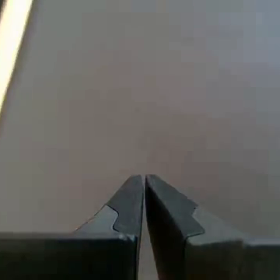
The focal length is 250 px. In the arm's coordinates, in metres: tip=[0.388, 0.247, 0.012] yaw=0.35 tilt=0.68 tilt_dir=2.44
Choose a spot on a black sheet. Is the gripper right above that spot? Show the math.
Black sheet: at (221, 93)
Spot straight below the gripper: (150, 187)
Gap right in the picture ≈ 0.035 m
Gap up in the picture ≈ 0.041 m
Picture right, in the arm's axes = (cos(yaw), sin(yaw)) = (cos(0.35), sin(0.35)) = (0.939, 0.343)
Picture up, in the arm's axes = (-sin(yaw), cos(yaw)) = (-0.343, 0.939)
Move = gap right × picture right + gap up × picture up = 0.035 × (0.939, 0.343) + 0.041 × (-0.343, 0.939) = (0.019, 0.051) m
New position = tip + move = (0.388, 0.247) + (0.019, 0.051) = (0.407, 0.298) m
Length of the move = √(0.019² + 0.051²) = 0.054 m
Lined up (within 0.02 m)? 0.054 ≥ 0.02, so no
